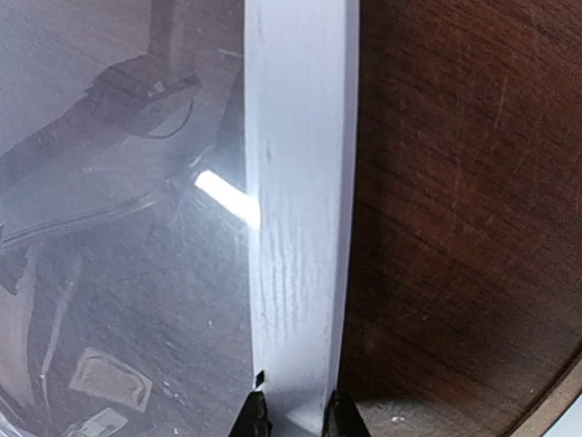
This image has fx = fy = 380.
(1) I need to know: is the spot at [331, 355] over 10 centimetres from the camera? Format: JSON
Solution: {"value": false}
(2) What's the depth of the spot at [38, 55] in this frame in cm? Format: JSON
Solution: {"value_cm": 9.5}
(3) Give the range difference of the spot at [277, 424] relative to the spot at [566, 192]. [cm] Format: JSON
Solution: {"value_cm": 2.4}
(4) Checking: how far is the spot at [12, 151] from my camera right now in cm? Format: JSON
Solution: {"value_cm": 11.3}
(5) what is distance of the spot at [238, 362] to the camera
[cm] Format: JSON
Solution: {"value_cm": 10.5}
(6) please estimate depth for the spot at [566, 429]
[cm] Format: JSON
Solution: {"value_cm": 7.5}
